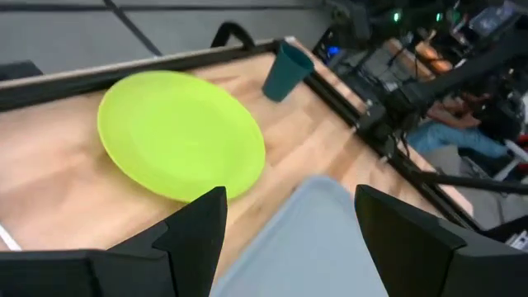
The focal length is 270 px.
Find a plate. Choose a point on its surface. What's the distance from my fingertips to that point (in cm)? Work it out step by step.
Where the fingertips would meet: at (291, 197), depth ≈ 11.0 cm
Plate: at (180, 134), depth ≈ 40.8 cm
Ahead = object depth - fingertip depth = 40.8 - 11.0 = 29.8 cm
Right of the fingertips ≈ -14.2 cm
Down from the fingertips ≈ -4.4 cm
Distance = √(ahead² + right² + down²) = √(29.8² + (-14.2)² + (-4.4)²) = 33.3 cm
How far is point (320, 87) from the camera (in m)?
0.722
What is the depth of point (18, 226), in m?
0.251
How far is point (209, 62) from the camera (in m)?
0.547
